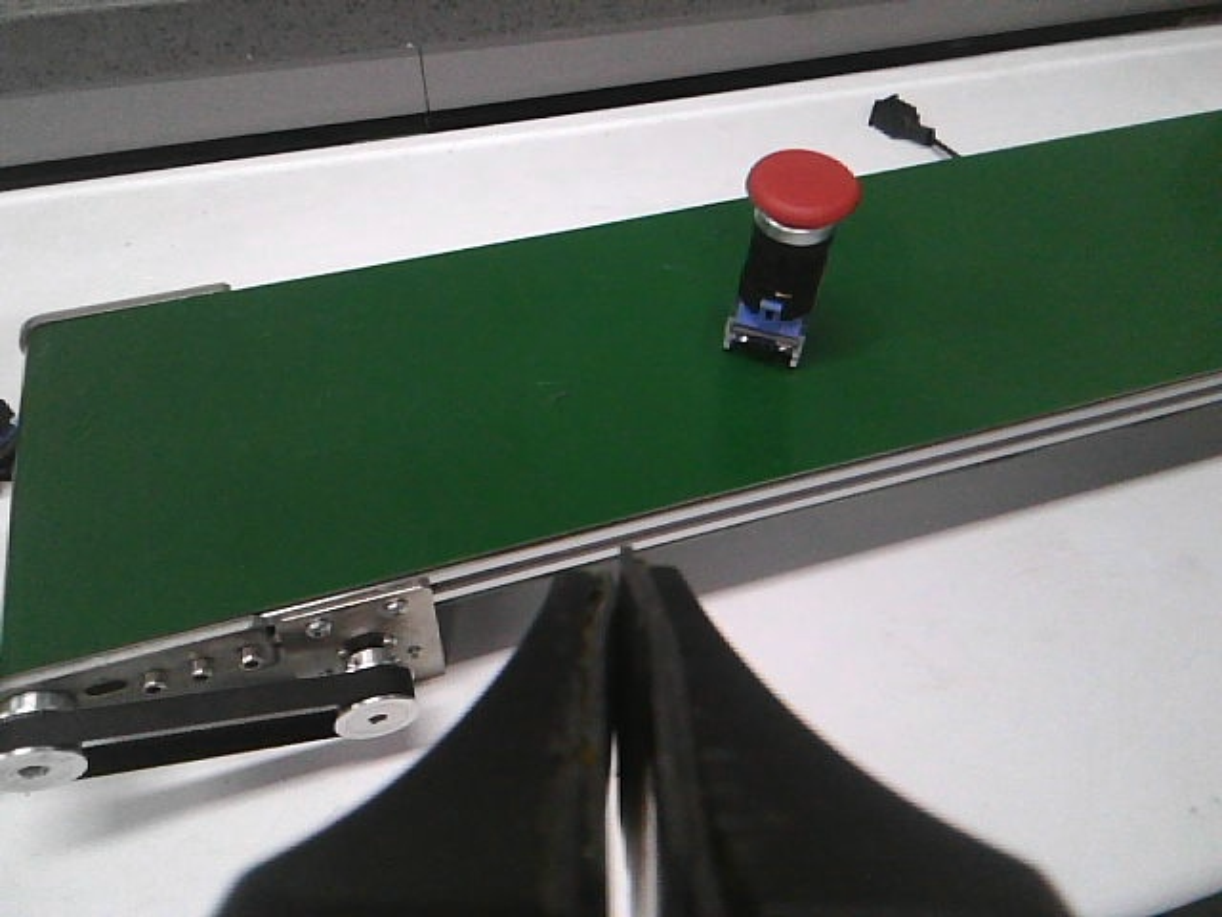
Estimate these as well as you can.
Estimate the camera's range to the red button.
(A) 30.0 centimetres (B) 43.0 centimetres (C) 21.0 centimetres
A
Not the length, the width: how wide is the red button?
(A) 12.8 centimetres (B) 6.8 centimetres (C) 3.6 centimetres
C
